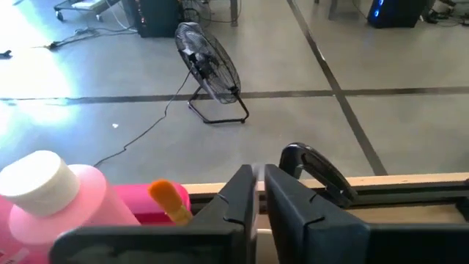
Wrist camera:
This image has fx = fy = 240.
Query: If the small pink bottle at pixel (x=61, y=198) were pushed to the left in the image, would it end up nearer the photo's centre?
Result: No
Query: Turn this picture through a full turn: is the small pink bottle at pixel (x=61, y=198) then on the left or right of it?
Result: Left
